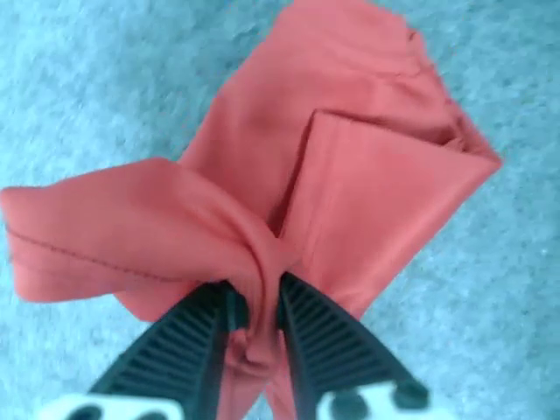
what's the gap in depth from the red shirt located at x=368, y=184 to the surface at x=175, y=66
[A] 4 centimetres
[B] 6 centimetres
A
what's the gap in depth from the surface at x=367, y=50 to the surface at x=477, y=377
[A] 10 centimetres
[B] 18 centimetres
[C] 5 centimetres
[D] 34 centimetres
C
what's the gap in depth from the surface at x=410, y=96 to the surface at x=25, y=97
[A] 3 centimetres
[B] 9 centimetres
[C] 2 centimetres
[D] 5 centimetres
D
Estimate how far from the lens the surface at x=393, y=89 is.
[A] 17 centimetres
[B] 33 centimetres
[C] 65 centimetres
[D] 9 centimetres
A
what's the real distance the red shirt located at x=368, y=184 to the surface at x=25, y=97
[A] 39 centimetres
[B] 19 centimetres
B
